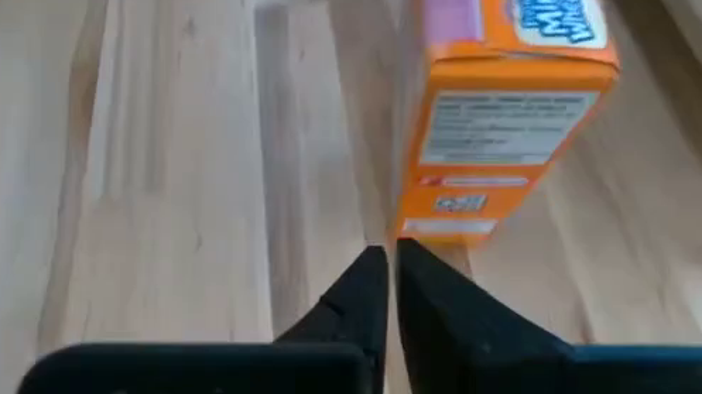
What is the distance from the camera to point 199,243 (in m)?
0.209

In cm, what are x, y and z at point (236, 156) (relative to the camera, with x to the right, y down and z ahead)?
(-5.7, -2.1, 22.7)

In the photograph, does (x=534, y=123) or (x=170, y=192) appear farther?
(x=170, y=192)

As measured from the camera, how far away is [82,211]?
21.6 cm

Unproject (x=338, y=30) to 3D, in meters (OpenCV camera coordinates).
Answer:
(-0.007, -0.097, 0.261)

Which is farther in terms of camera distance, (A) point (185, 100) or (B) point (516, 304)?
(A) point (185, 100)

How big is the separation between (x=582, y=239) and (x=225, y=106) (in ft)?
0.614

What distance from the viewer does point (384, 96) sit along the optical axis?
0.241 m

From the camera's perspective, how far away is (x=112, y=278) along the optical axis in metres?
0.203

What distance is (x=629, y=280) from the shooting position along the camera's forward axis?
0.201 m

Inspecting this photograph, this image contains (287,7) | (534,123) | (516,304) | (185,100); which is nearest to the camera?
(534,123)

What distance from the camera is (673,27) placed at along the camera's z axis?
0.848ft

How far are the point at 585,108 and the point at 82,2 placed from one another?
0.291 m

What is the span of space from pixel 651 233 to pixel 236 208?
0.192 m

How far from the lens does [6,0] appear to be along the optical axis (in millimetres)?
272

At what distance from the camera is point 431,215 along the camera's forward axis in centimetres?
17.5

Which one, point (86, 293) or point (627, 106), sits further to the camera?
point (627, 106)

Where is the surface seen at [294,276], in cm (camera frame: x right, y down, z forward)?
(-2.5, 3.5, 20.3)

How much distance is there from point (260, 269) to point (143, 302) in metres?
0.052

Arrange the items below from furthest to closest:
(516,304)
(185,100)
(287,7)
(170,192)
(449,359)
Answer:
(287,7), (185,100), (170,192), (516,304), (449,359)

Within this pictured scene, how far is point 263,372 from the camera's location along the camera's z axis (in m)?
0.035

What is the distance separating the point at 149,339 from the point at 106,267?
40 mm

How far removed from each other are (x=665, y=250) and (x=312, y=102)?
18.1 centimetres
